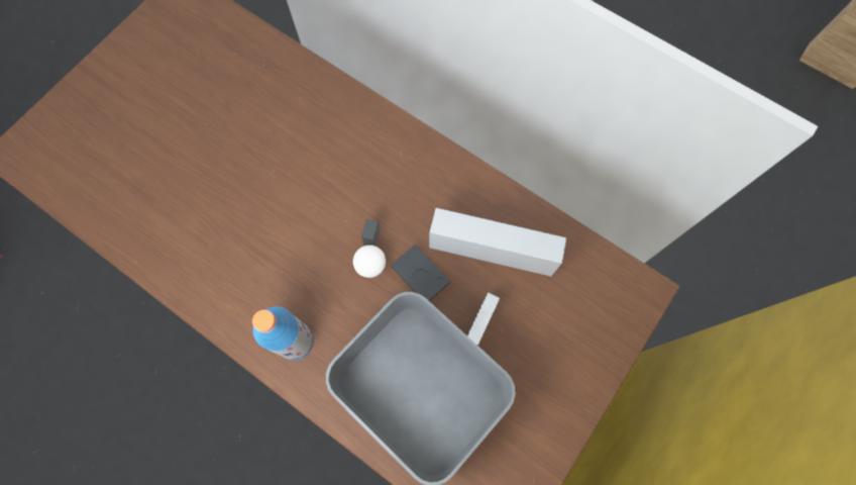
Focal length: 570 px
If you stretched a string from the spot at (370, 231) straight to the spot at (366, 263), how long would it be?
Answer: Around 2.3 in
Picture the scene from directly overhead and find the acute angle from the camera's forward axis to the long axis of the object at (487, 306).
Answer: Around 26 degrees
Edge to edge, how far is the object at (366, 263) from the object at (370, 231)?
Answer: Around 0.3 in
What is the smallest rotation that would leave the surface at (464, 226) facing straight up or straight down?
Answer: Around 0 degrees
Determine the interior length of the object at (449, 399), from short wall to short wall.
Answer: Around 9.4 in
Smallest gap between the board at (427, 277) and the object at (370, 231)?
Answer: Around 1.8 in
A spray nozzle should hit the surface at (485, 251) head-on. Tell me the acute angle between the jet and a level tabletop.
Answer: Around 0 degrees
